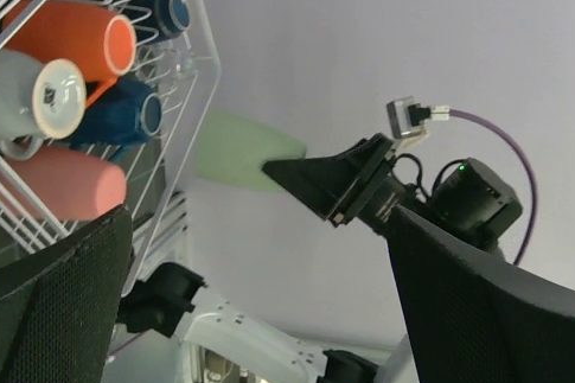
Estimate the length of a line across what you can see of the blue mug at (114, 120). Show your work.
Real span ≈ 6.0 cm
Endpoints: (96, 101), (136, 143)
Apparent span = √((136 − 96)² + (143 − 101)²) = 58 px
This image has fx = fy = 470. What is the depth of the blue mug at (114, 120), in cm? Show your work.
Depth = focal length × real span ÷ apparent span = 470 × 6.0 ÷ 58 = 48.6 cm
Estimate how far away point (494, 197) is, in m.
0.435
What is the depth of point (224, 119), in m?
0.493
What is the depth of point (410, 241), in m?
0.115
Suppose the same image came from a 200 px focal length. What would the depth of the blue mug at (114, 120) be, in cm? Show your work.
Depth = focal length × real span ÷ apparent span = 200 × 6.0 ÷ 58 = 20.7 cm
